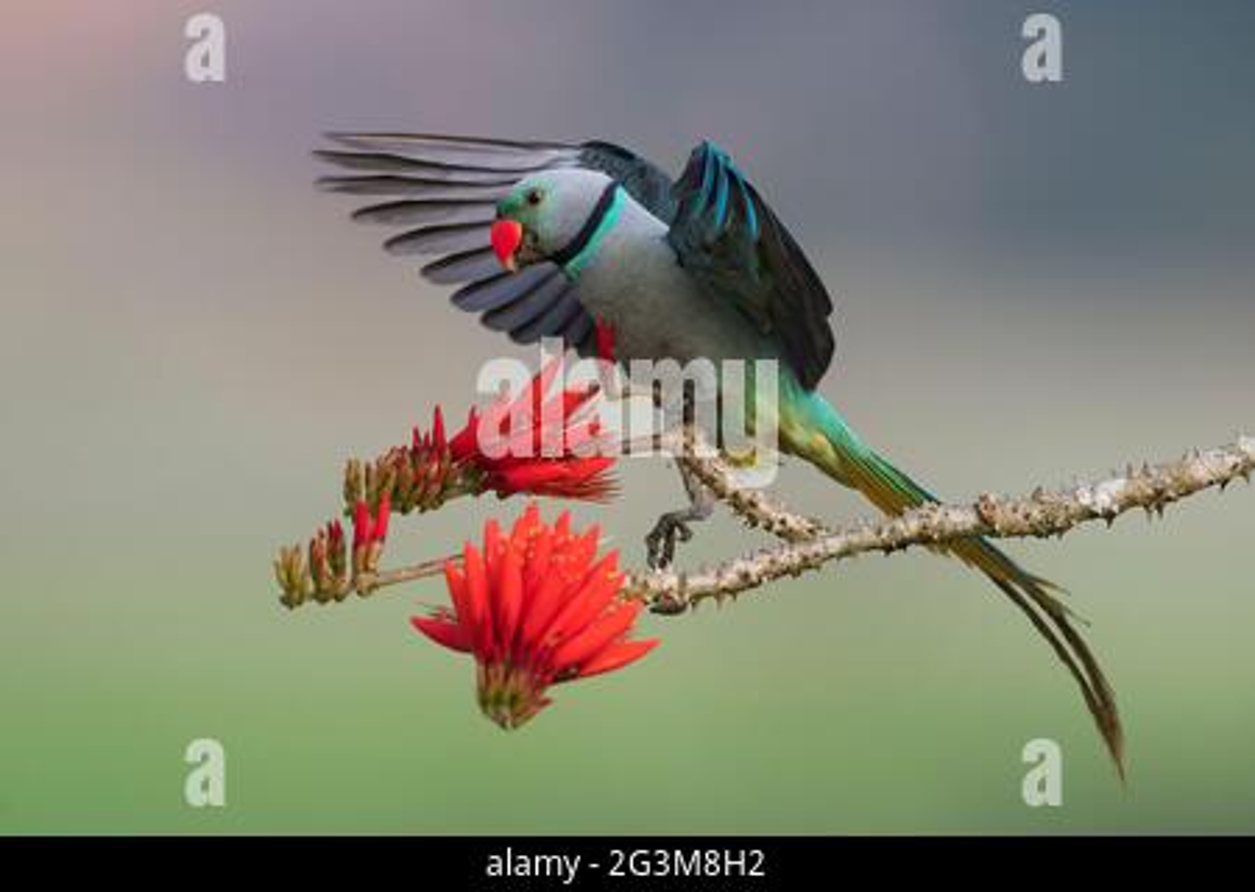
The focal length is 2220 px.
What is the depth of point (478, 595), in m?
0.712
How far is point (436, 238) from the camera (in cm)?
106.9
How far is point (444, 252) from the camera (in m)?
1.069
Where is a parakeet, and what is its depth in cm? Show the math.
Position in the image: (659, 296)
Endpoints: (336, 135), (1122, 737)
Apparent size = sqrt((1122 - 336)**2 + (737 - 135)**2) = 990 px
Physical size ~ 45.9 cm
Depth = focal length * physical size / apparent size = 2220 * 45.9 / 990 = 102.9 cm
